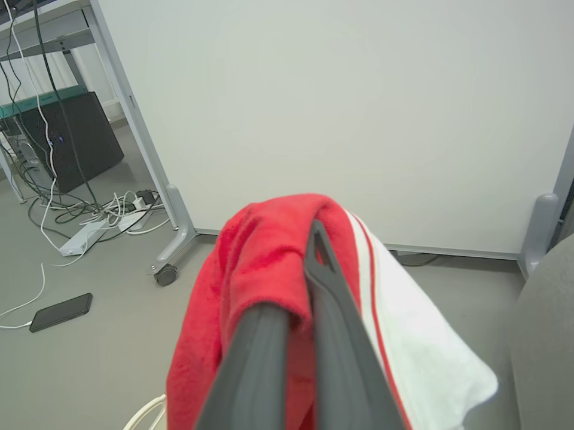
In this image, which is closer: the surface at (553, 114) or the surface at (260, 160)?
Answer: surface at (553, 114)
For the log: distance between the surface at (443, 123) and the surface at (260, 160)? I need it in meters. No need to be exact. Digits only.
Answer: 0.42
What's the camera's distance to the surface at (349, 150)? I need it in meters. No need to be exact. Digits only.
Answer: 0.64
